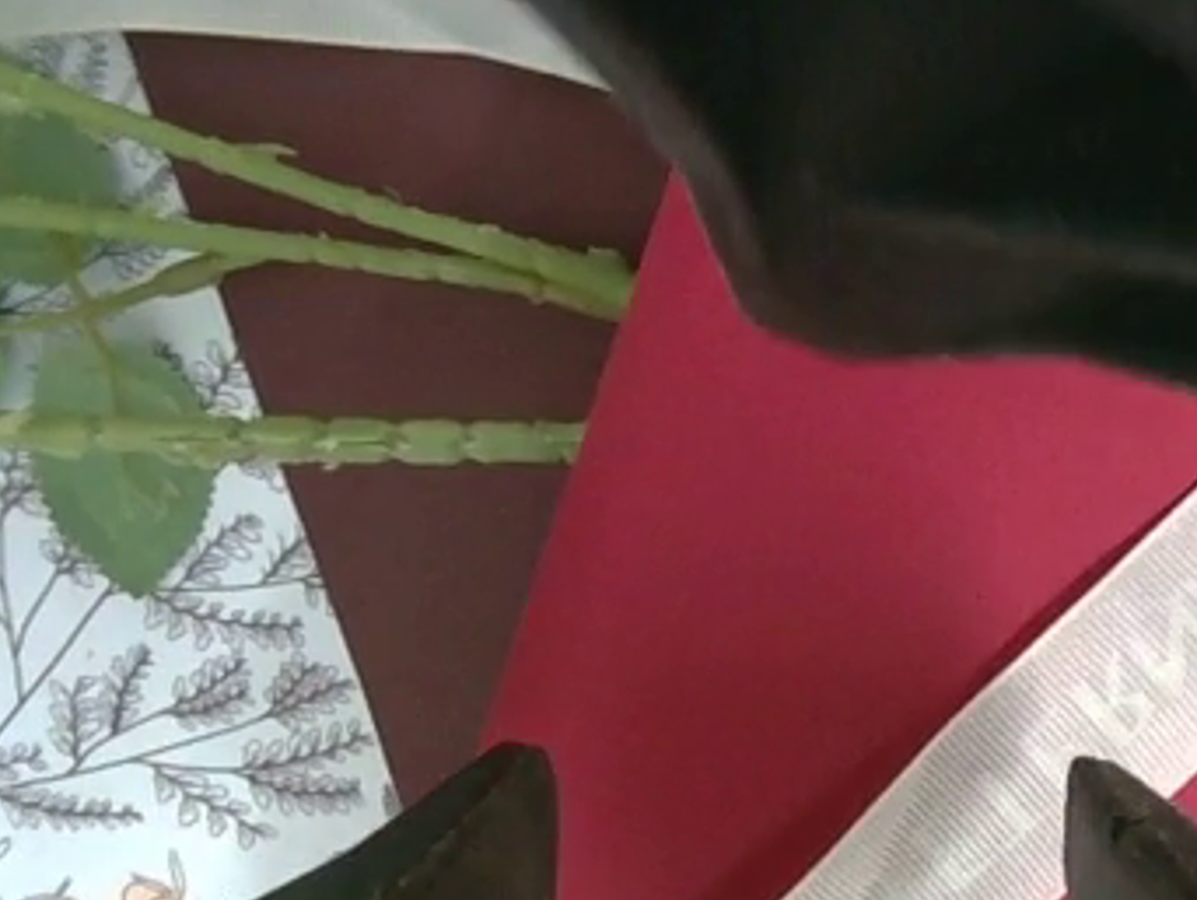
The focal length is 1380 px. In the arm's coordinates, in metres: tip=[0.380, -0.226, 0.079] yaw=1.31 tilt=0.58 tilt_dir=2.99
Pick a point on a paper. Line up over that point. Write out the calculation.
Paper: at (845, 502)
Spot straight below the gripper: (816, 731)
Offset right in the picture ≈ 0.003 m
Offset up in the picture ≈ 0.027 m
Picture right, in the arm's axes = (cos(yaw), sin(yaw)) = (cos(1.31), sin(1.31)) = (0.258, 0.966)
Picture up, in the arm's axes = (-sin(yaw), cos(yaw)) = (-0.966, 0.258)
Move = offset right × picture right + offset up × picture up = 0.003 × (0.258, 0.966) + 0.027 × (-0.966, 0.258) = (-0.025, 0.010) m
New position = tip + move = (0.380, -0.226) + (-0.025, 0.010) = (0.355, -0.216) m
Distance to move = √((-0.025)² + 0.010²) = 0.027 m
Lined up before the move (within 0.02 m)? 0.027 ≥ 0.02, so no
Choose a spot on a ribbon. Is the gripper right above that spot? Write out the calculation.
Ribbon: at (1093, 712)
Spot straight below the gripper: (816, 731)
Offset right in the picture ≈ 0.032 m
Offset up in the picture ≈ 0.002 m
Picture right, in the arm's axes = (cos(yaw), sin(yaw)) = (cos(1.31), sin(1.31)) = (0.258, 0.966)
Picture up, in the arm's axes = (-sin(yaw), cos(yaw)) = (-0.966, 0.258)
Move = offset right × picture right + offset up × picture up = 0.032 × (0.258, 0.966) + 0.002 × (-0.966, 0.258) = (0.006, 0.031) m
New position = tip + move = (0.380, -0.226) + (0.006, 0.031) = (0.386, -0.195) m
Distance to move = √(0.006² + 0.031²) = 0.032 m
Lined up (within 0.02 m)? 0.032 ≥ 0.02, so no
